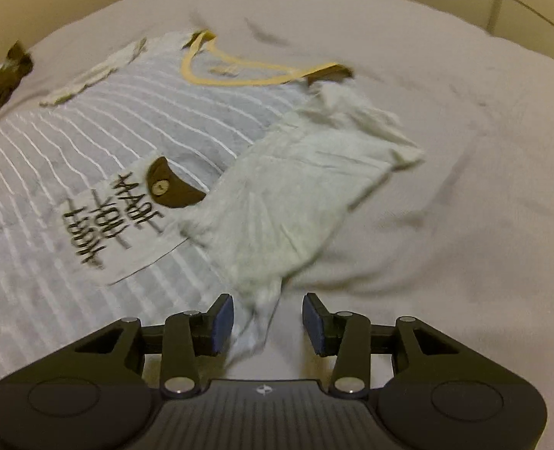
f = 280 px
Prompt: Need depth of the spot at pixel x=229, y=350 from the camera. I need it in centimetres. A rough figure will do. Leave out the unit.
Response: 14

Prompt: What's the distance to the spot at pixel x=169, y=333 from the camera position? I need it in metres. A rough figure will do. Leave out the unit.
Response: 0.08

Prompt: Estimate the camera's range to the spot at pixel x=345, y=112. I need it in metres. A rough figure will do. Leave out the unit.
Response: 0.23

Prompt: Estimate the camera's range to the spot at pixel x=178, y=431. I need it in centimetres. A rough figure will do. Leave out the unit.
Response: 4

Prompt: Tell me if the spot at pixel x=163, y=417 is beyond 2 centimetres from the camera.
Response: Yep

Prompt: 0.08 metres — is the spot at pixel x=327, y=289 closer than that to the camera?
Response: Nope

